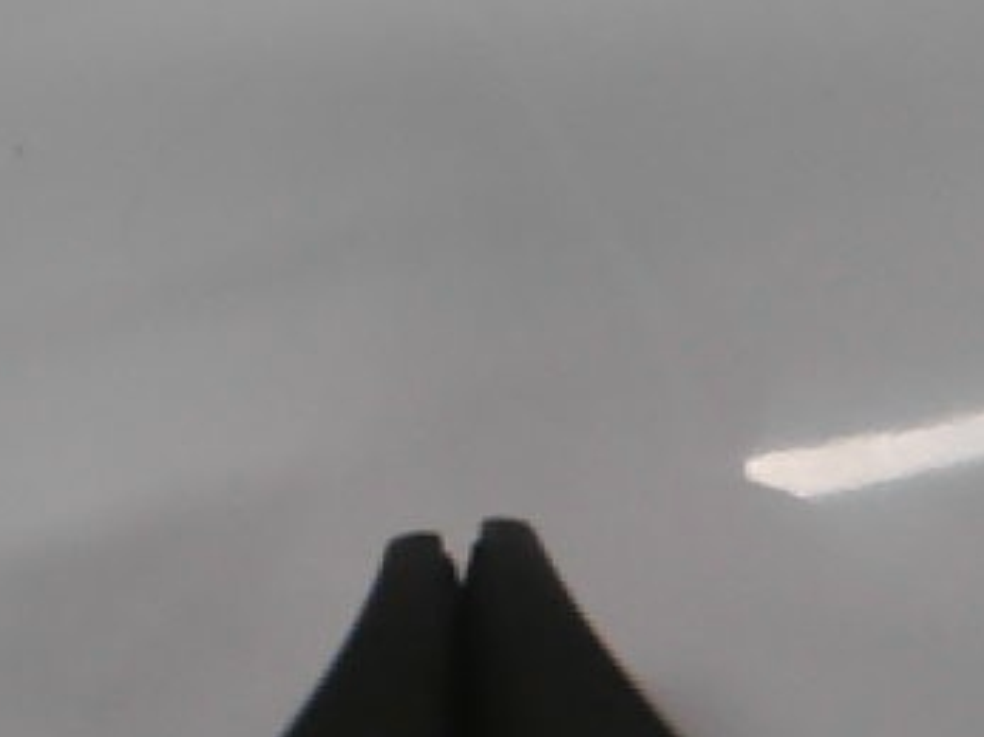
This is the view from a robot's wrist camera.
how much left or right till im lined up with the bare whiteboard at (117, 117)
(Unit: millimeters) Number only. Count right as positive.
-48
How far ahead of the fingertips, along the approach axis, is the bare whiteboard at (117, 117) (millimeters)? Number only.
93
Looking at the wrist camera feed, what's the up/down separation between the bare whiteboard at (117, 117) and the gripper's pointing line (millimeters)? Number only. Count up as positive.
20
